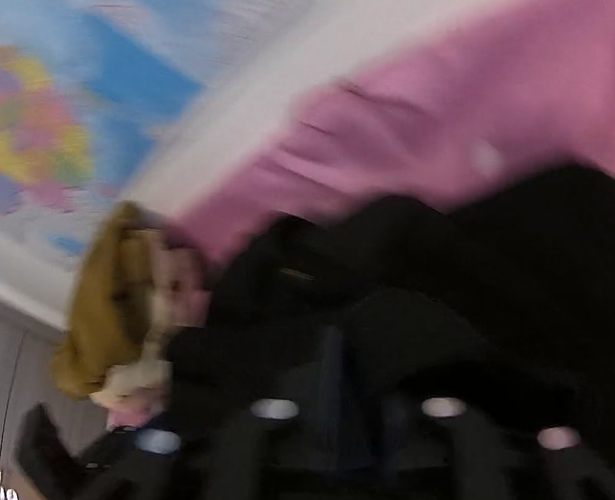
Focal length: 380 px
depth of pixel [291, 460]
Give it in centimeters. ~7.2 centimeters.
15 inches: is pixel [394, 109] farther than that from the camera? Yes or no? No.
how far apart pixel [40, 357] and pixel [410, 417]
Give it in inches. ~68.9 inches.
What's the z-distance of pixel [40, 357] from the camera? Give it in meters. ~1.295 meters.
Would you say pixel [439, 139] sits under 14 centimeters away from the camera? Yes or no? No.
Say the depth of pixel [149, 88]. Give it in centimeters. ~32.6 centimeters.
